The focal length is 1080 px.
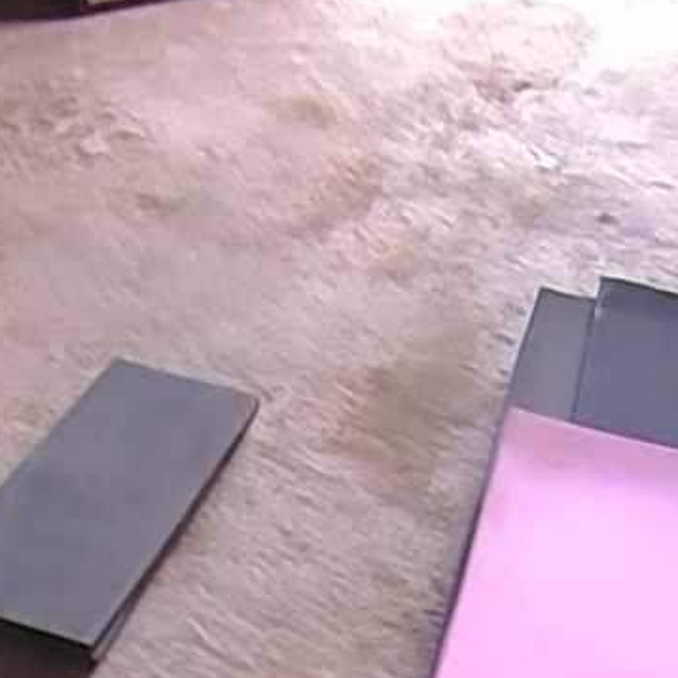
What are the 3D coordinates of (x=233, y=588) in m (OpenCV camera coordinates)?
(-0.076, 0.180, 0.783)

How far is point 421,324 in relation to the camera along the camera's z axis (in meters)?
1.09

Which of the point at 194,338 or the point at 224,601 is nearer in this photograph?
the point at 224,601

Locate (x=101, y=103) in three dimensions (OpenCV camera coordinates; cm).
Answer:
(-33.6, -33.4, 153.9)

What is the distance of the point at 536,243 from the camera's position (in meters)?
1.24

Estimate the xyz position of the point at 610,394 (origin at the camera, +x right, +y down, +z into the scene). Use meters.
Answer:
(0.256, 0.053, 1.007)

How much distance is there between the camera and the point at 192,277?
116.8cm

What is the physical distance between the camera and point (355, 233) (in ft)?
4.15

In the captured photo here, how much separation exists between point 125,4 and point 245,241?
0.86m

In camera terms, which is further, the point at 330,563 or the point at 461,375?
the point at 461,375

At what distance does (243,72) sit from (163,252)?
0.59 m

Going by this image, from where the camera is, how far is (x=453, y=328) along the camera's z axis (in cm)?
108.3

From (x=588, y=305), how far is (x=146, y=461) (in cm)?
44.4

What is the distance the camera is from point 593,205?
1364 mm

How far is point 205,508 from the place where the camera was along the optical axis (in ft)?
2.78

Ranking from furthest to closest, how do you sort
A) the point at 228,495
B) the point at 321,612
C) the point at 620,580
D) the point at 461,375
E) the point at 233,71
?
the point at 233,71
the point at 461,375
the point at 228,495
the point at 321,612
the point at 620,580

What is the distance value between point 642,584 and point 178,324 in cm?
56.3

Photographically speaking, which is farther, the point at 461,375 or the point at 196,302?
the point at 196,302

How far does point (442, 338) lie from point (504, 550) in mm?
392

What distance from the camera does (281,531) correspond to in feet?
2.74

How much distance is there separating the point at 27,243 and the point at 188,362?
0.30 metres

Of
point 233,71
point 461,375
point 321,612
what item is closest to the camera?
point 321,612

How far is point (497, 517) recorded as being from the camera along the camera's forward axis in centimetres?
72.6
